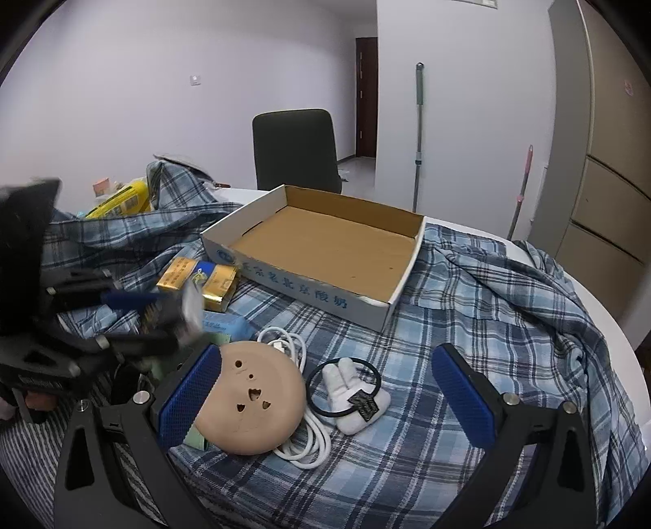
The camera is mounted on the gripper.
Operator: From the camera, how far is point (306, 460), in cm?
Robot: Roughly 12.3 cm from the viewpoint.
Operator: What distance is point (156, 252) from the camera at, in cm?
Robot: It's roughly 31.8 cm from the lens.
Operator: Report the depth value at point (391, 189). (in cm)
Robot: It's 137.0 cm away.
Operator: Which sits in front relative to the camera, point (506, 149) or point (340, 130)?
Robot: Point (506, 149), by the look of it.
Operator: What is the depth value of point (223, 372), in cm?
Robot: I'd estimate 15.0 cm.
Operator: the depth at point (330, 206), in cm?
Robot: It's roughly 38.8 cm from the lens.
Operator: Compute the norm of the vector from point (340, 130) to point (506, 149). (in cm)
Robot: Roughly 291.6 cm in a straight line.
